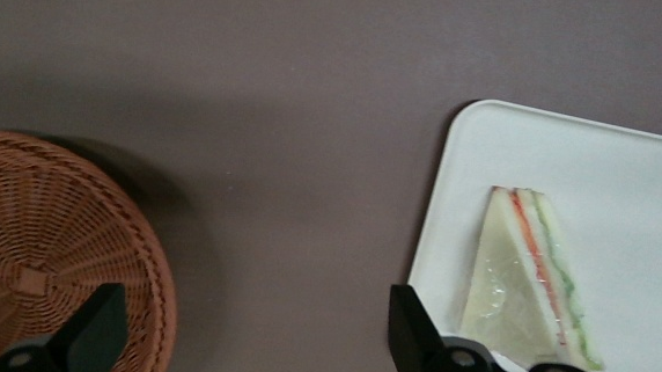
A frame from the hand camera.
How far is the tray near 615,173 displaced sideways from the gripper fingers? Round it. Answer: Estimate: 0.29 m right.
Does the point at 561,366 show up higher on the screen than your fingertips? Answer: No.
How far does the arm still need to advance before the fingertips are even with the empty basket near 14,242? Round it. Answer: The empty basket near 14,242: 0.24 m.
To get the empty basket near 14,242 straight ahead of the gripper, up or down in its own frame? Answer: It's down in the gripper's frame.
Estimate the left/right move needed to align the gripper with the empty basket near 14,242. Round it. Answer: About 0.25 m left, I think.
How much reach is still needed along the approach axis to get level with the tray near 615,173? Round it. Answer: 0.23 m more.
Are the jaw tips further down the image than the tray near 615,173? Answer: Yes.
